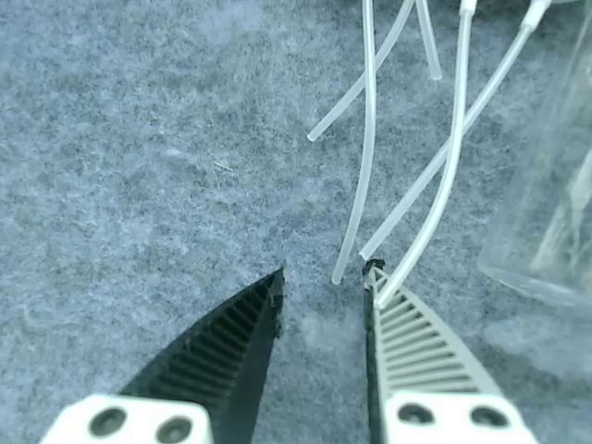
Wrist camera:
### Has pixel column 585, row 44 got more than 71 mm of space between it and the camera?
Yes

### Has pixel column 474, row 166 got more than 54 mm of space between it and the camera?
Yes

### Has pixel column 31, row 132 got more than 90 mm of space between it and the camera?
Yes

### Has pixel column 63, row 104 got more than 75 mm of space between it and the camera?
Yes

